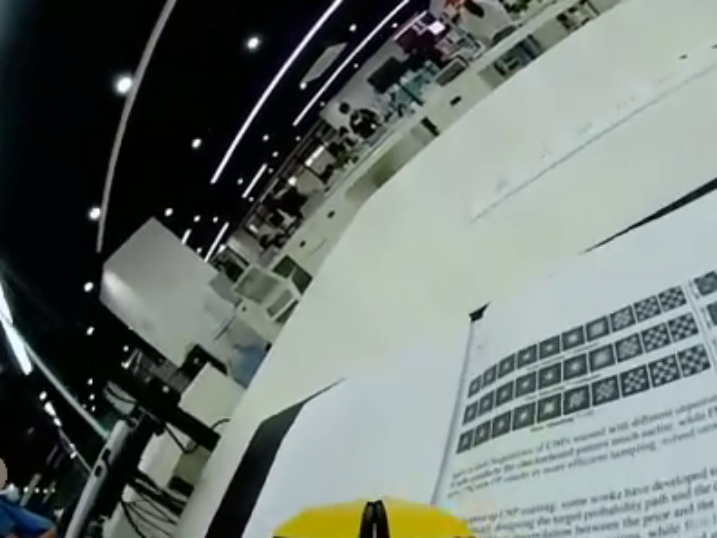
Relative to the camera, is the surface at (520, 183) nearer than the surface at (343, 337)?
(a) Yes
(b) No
a
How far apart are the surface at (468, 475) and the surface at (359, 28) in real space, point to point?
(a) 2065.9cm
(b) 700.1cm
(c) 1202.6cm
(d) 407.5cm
b
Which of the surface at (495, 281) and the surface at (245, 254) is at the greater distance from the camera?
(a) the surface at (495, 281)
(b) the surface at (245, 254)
b
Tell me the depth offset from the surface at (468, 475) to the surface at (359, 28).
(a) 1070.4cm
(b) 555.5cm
b
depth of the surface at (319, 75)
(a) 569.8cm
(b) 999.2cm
a
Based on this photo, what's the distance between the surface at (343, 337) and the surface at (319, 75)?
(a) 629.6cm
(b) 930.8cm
a
